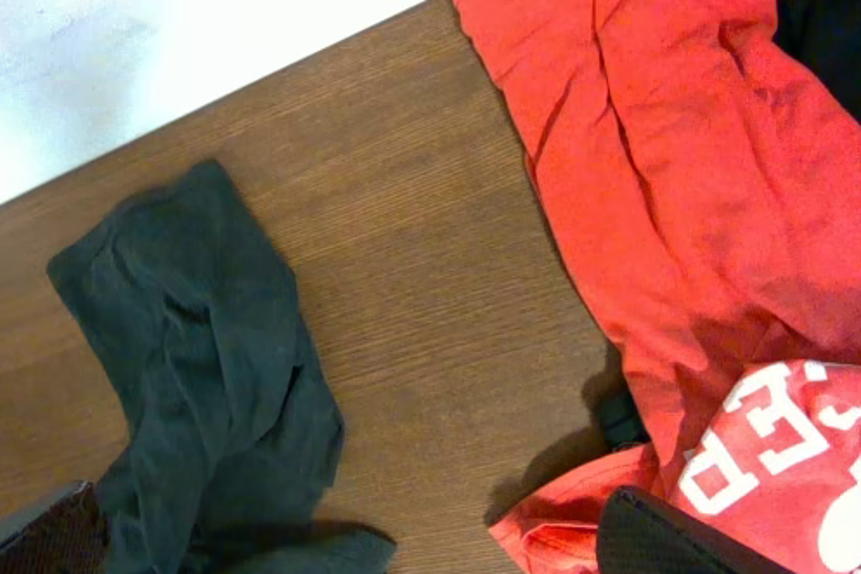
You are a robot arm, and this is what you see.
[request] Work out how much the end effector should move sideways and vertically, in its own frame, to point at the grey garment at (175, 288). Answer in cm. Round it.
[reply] left by 13 cm, down by 9 cm
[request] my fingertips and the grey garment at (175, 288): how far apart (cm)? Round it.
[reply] 34 cm
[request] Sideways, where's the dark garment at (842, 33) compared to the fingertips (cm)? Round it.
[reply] right by 26 cm
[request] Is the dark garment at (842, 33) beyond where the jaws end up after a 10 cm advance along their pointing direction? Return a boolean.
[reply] true
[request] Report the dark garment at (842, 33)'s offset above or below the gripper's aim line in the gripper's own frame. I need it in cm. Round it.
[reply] up by 8 cm
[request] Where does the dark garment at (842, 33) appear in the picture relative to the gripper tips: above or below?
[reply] above
